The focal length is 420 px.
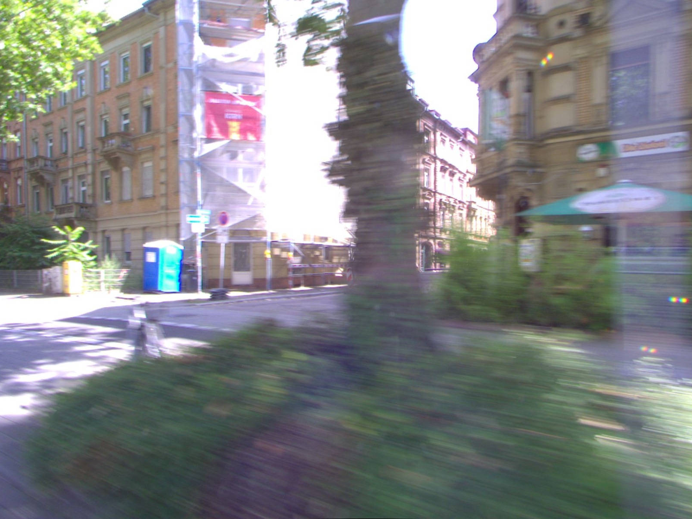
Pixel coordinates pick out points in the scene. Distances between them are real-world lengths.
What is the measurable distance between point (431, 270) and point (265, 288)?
66.4 feet

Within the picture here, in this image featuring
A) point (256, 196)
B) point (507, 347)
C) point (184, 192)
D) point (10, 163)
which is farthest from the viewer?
point (10, 163)

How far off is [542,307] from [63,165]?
112ft

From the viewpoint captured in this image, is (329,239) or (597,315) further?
(329,239)

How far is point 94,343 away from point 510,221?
530 inches

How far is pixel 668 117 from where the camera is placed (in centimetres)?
147

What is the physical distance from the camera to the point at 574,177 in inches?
506

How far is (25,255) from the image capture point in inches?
818

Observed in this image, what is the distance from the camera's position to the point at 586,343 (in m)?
7.22

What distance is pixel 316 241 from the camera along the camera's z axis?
84.7 feet

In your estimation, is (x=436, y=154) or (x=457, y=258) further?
(x=457, y=258)

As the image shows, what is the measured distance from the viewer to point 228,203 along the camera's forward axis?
21.3m

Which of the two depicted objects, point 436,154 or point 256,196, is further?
point 256,196

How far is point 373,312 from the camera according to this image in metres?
3.05

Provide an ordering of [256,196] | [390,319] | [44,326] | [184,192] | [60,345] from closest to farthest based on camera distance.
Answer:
[390,319] → [60,345] → [44,326] → [184,192] → [256,196]

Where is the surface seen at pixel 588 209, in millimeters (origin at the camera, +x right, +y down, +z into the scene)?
(5219, -1024, 8950)

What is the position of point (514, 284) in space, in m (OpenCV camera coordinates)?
(3.37, 0.48, 8.33)

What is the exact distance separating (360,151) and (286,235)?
68.4 feet

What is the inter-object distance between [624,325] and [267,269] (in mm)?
15797

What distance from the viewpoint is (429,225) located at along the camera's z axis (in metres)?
3.42

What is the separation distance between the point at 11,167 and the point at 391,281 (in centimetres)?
4377

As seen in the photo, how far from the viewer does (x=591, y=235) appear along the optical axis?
12.6m

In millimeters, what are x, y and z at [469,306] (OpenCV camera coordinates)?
(2623, 968, 8901)
